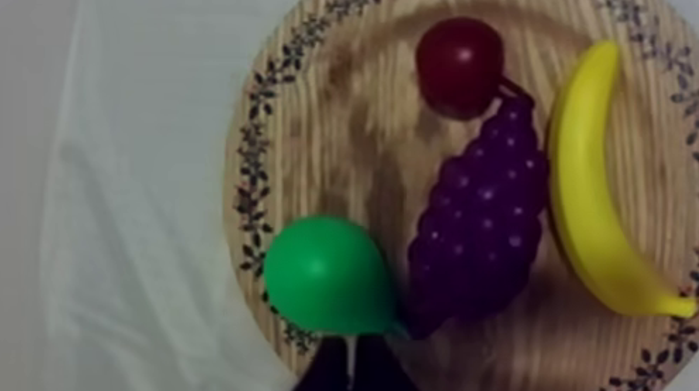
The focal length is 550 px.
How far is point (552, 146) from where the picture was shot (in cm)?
28.0

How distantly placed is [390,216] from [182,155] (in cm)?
16.9

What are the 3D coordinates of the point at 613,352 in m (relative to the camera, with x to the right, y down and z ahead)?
(0.157, 0.091, 0.286)

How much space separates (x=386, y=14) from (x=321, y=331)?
0.196 metres

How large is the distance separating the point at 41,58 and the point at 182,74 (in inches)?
5.88

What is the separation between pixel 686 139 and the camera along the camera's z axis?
0.870 ft

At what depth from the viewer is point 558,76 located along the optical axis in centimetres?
29.7

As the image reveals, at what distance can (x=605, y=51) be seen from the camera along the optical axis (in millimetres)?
268

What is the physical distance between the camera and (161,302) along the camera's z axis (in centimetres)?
41.1

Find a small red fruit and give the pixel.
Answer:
(459, 67)

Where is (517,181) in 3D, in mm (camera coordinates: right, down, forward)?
(86, -8, 272)

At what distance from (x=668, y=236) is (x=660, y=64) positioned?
98mm

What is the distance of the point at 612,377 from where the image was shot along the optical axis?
285mm

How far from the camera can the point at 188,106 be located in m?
0.397

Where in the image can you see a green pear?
(329, 275)

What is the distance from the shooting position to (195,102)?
395 millimetres

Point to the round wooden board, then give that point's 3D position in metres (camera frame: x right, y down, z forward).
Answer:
[329, 124], at (-0.013, -0.045, 0.350)

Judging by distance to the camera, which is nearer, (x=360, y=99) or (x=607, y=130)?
(x=607, y=130)

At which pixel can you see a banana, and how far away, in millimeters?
(605, 182), 262 millimeters

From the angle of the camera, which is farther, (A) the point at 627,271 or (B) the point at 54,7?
(B) the point at 54,7

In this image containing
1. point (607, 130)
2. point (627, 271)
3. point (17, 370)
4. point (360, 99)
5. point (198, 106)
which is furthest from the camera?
point (17, 370)
